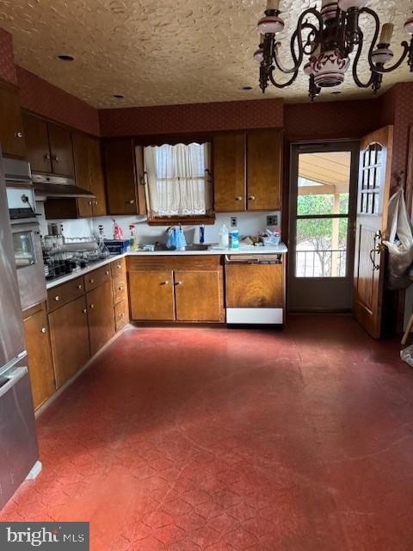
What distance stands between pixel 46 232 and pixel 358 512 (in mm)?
3335

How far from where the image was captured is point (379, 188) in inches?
144

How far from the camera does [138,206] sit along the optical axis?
4.44 meters

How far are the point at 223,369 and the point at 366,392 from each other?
3.76ft

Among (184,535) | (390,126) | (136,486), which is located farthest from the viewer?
(390,126)

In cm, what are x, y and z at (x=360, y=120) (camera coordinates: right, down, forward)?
(170, -171, 422)

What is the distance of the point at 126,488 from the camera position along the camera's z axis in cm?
200

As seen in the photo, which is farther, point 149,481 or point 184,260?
point 184,260

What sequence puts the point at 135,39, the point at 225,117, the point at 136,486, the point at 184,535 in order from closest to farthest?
1. the point at 184,535
2. the point at 136,486
3. the point at 135,39
4. the point at 225,117

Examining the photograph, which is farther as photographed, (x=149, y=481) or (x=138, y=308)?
(x=138, y=308)

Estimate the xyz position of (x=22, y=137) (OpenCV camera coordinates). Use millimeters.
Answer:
(-1162, -874, 2410)

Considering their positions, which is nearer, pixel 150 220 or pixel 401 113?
pixel 401 113

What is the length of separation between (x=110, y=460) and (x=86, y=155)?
2995 millimetres

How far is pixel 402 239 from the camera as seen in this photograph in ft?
11.6

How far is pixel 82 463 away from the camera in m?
2.21

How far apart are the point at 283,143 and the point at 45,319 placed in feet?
10.4

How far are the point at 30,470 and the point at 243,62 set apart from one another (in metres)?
3.08

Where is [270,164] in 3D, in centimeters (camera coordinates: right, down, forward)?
(70, -120, 414)

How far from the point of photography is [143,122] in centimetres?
423

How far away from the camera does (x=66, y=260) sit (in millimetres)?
3377

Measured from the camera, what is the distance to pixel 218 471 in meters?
2.10

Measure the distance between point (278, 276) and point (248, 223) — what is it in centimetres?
85

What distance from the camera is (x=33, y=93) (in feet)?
10.2
